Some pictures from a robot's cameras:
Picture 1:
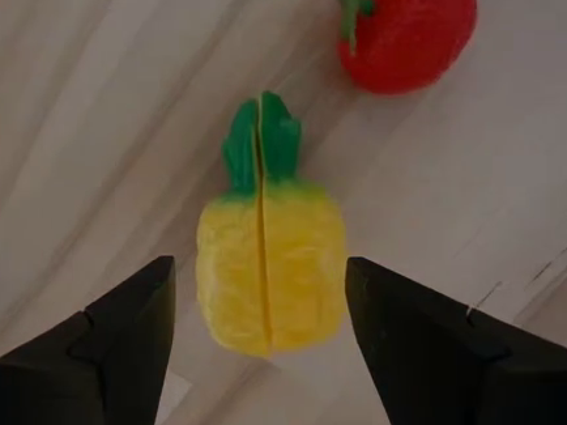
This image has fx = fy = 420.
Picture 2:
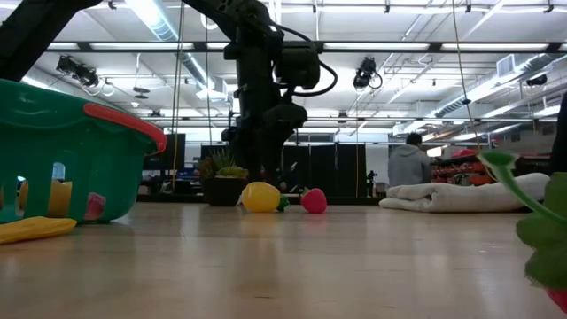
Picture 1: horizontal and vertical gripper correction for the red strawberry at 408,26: right by 4 cm / up by 6 cm
